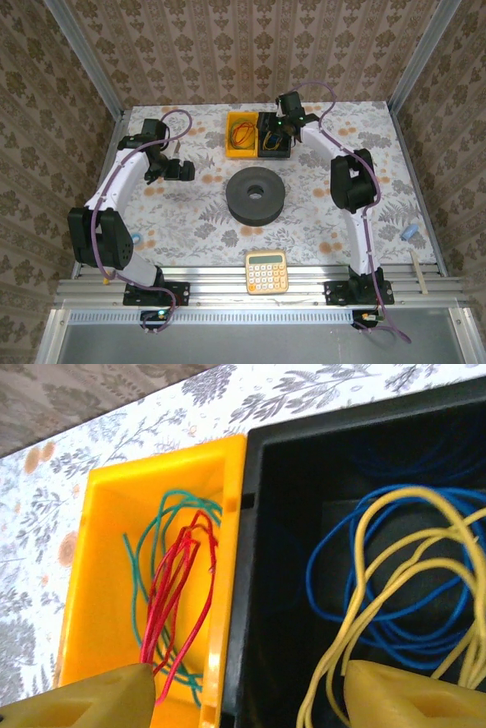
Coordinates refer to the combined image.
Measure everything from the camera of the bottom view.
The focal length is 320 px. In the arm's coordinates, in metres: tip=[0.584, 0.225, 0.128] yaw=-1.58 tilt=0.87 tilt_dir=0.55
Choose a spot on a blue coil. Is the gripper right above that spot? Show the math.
Blue coil: at (326, 557)
Spot straight below the gripper: (306, 667)
Gap right in the picture ≈ -0.005 m (measured parallel to the ground, though from here the point appears right of the landing spot)
Gap up in the picture ≈ 0.058 m
Picture right, in the arm's axes = (cos(yaw), sin(yaw)) = (cos(-1.58), sin(-1.58)) = (-0.009, -1.000)
Picture up, in the arm's axes = (-sin(yaw), cos(yaw)) = (1.000, -0.009)
Move = gap right × picture right + gap up × picture up = -0.005 × (-0.009, -1.000) + 0.058 × (1.000, -0.009) = (0.058, 0.004) m
New position = tip + move = (0.584, 0.225) + (0.058, 0.004) = (0.642, 0.229) m
Length of the move = √(0.058² + 0.004²) = 0.058 m
Lined up (within 0.02 m)? 0.058 ≥ 0.02, so no
